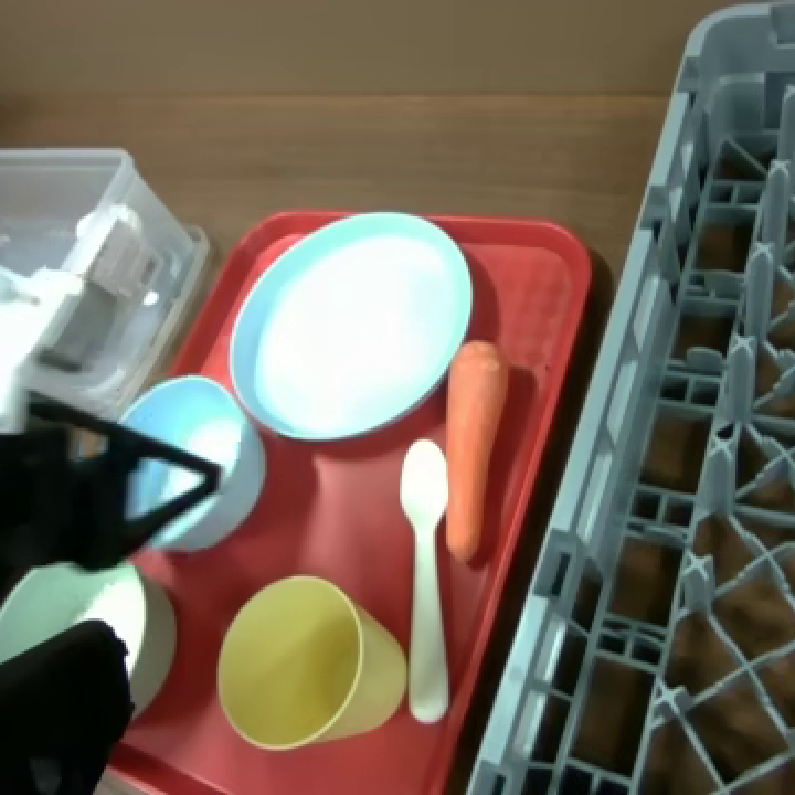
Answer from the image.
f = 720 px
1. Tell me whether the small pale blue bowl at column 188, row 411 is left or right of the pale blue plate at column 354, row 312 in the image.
left
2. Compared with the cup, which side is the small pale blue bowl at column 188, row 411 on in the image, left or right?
left
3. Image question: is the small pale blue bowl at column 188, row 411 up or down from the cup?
up
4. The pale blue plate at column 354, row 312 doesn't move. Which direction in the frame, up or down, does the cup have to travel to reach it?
up
